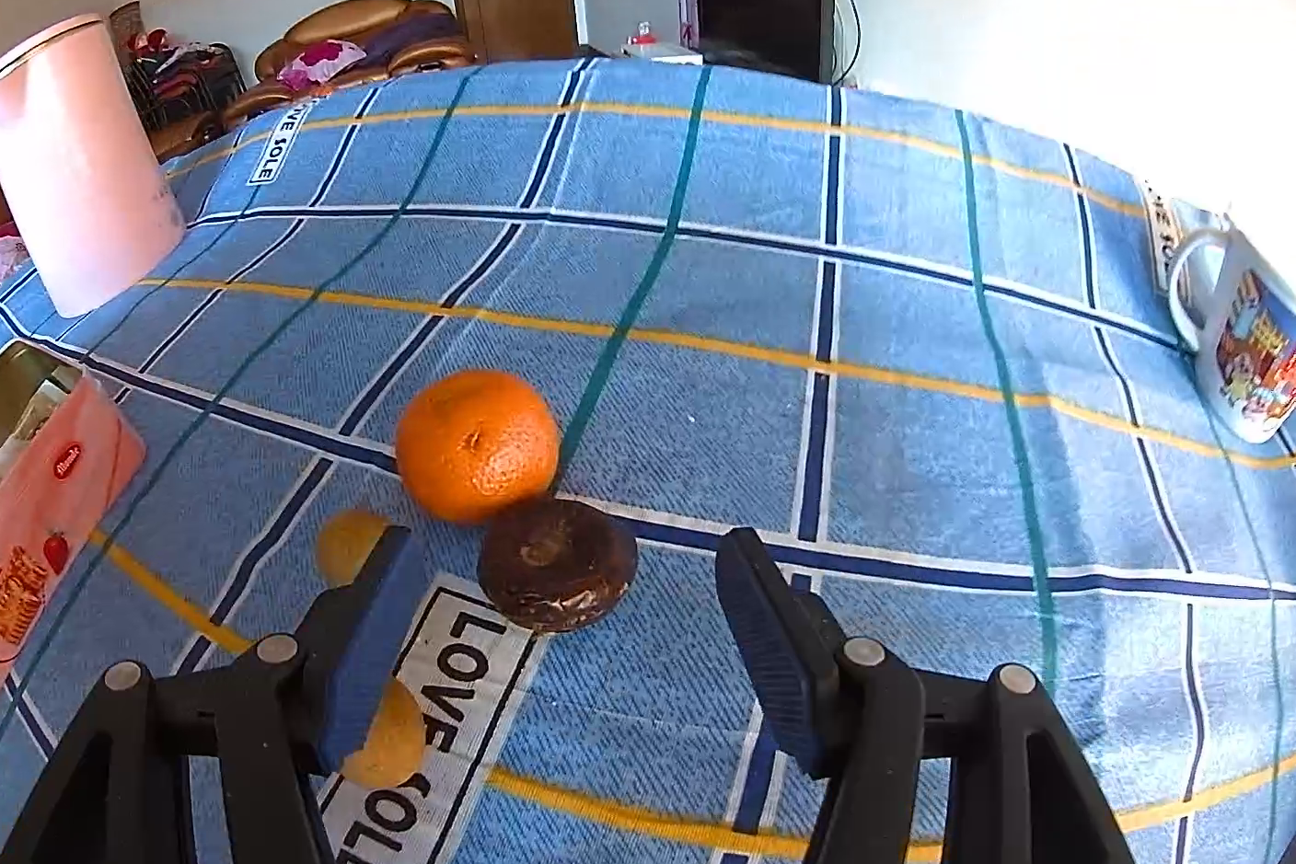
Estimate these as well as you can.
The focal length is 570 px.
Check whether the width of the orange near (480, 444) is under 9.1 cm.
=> yep
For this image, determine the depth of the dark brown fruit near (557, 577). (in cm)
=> 12.5 cm
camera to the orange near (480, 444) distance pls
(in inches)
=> 5.6 in
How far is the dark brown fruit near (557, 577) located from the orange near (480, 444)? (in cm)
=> 3.9 cm
